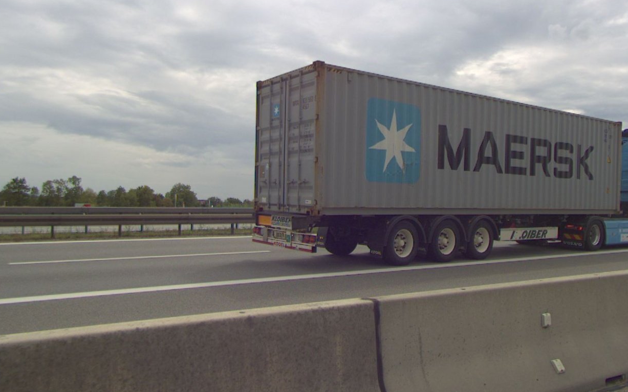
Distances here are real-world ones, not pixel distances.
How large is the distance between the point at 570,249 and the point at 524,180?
2.68 metres

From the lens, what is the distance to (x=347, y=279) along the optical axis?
8.75m

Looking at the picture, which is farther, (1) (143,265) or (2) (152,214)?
(2) (152,214)

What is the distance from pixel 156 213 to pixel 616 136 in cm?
1540

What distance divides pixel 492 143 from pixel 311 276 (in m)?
6.66

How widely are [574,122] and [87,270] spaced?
1399 cm

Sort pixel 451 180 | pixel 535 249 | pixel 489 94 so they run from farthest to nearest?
1. pixel 535 249
2. pixel 489 94
3. pixel 451 180

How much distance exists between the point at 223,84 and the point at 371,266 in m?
4.59

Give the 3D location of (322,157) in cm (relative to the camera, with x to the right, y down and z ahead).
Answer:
(16, -74, 989)

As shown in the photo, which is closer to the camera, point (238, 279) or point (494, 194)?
point (238, 279)

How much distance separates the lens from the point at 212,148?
10.1 metres

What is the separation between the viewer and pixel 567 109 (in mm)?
15021

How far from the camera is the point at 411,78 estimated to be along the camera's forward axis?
11.3 m

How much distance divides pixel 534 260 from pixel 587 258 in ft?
5.74

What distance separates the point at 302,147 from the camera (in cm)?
962

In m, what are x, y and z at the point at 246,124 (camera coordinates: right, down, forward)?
(-1.20, -1.22, 8.93)

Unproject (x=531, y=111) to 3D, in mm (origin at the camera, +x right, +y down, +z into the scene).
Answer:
(5930, -2215, 14046)

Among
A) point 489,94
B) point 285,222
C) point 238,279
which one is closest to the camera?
point 238,279

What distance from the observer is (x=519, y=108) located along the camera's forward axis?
13.8 metres

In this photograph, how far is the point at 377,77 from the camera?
35.1 feet

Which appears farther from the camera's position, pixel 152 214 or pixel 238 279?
pixel 152 214

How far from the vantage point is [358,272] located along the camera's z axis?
953 centimetres

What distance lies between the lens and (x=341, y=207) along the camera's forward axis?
10.3 metres
